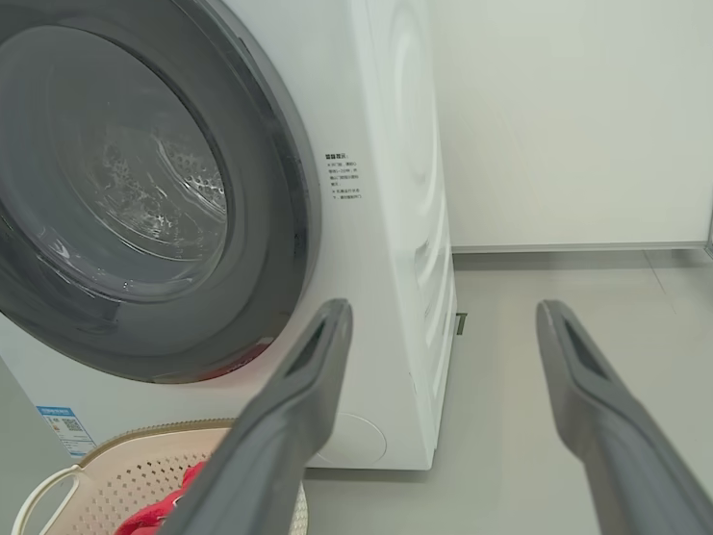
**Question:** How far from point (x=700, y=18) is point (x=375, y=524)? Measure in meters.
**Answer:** 1.026 meters

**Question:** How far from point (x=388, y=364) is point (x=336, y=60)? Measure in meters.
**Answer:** 0.336 meters

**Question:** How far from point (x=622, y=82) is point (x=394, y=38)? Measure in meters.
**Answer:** 0.598 meters

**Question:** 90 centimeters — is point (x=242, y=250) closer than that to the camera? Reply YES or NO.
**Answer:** YES

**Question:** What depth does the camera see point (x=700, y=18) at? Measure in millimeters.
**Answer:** 806 millimeters

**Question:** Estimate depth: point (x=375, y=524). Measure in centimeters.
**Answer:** 62.3 centimeters

